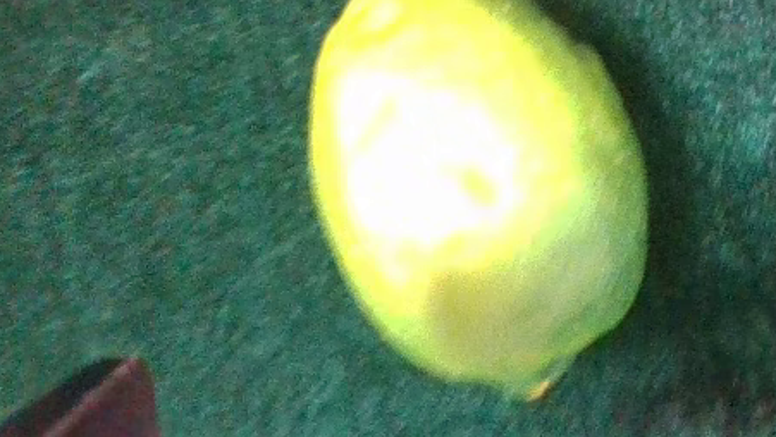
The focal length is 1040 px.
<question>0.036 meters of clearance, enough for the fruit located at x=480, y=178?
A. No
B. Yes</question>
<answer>A. No</answer>
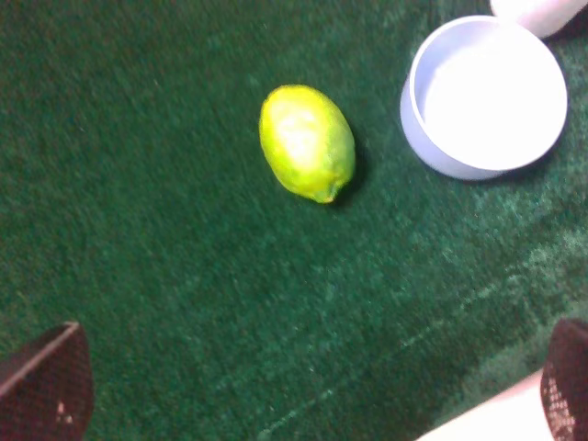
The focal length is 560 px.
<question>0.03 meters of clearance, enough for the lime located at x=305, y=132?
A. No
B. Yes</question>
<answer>A. No</answer>
